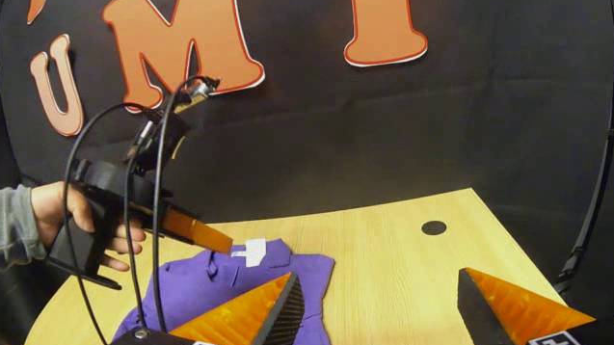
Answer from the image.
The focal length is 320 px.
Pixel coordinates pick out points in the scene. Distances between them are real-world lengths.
**Could you work out the distance between point (343, 103) and point (172, 12)?**
Straight line: 42.5 centimeters.

**Could you work out the distance between point (301, 161) and point (217, 197)?**
Straight line: 25.8 centimeters.

**Could you work out the distance between point (549, 73) and point (294, 132)?**
Straight line: 58.6 centimeters.

**checking depth order, point (549, 73) or point (217, 197) nearer the camera?**
It's point (549, 73).

